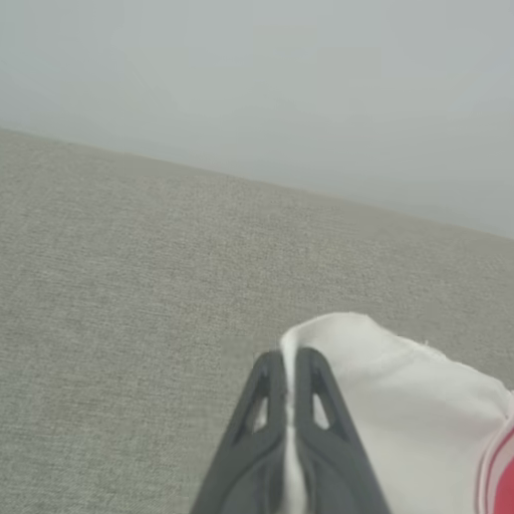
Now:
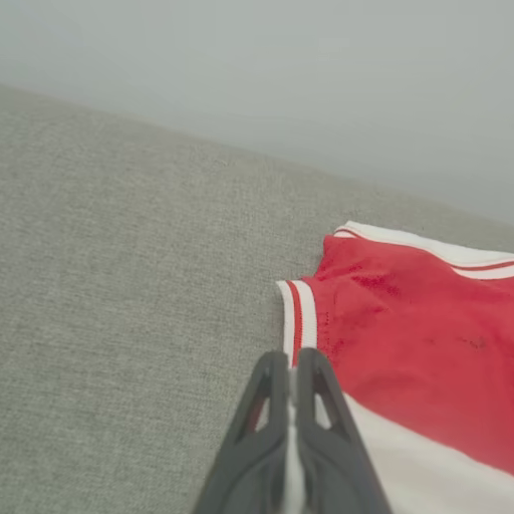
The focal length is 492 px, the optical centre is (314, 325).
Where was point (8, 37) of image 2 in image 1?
[9, 97]
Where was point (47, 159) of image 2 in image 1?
[43, 172]
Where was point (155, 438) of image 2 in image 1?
[124, 337]
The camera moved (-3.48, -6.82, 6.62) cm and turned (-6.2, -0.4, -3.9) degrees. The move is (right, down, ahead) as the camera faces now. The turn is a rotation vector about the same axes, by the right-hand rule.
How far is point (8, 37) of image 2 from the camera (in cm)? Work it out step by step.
In image 1: (9, 97)
Lens distortion: too large to triangulate
Estimated depth ≈ 45.3 cm
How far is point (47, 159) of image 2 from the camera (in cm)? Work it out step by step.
In image 1: (43, 172)
Lens distortion: small
Corrected for the turn = (43, 172) rotated by (6.2, 0.4, 3.9) degrees = (49, 93)
Parallax in y = 93 - 159 = -66 px
Pixels from centre = 93 - 325 = -232 px
Depth = (focal length · move down - pixels from centre · move ahead) / parallax = (492 · (-6.82) - (-232) · 6.62) / (-66) = (-3355.44 - (-1535.84)) / (-66) = -1819.6 / (-66) = 27.6 cm
